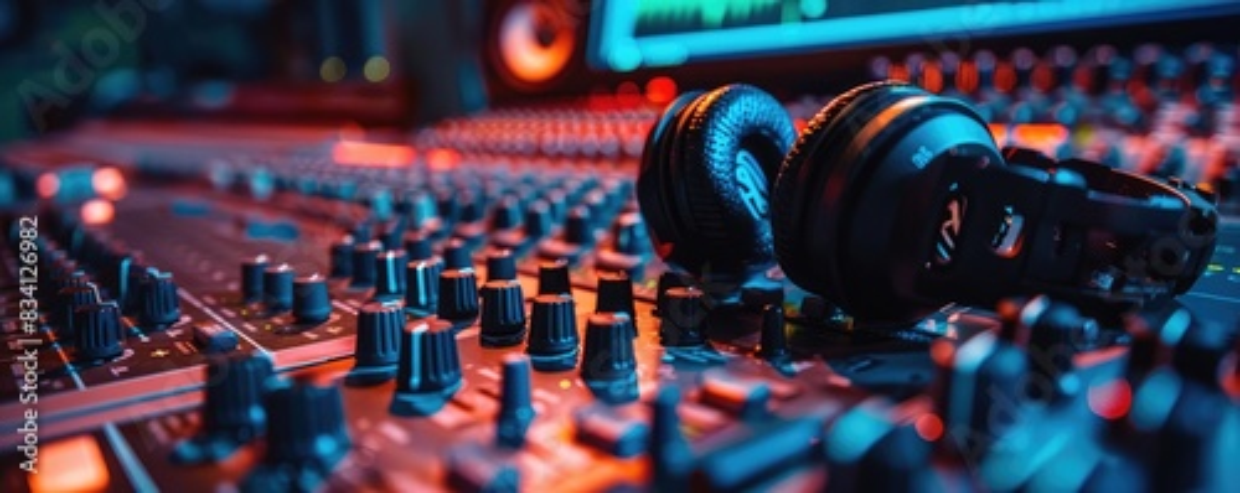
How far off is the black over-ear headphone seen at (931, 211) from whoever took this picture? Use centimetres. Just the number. 36.7
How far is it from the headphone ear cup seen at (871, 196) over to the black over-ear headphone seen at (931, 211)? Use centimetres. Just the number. 1.9
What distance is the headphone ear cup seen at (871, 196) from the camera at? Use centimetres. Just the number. 37.3
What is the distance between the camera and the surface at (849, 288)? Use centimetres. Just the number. 38.7
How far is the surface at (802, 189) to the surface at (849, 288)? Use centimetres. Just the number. 3.7
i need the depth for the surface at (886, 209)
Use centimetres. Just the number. 37.4
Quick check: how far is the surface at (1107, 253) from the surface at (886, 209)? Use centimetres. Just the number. 7.7
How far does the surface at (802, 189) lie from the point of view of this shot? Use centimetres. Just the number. 38.6
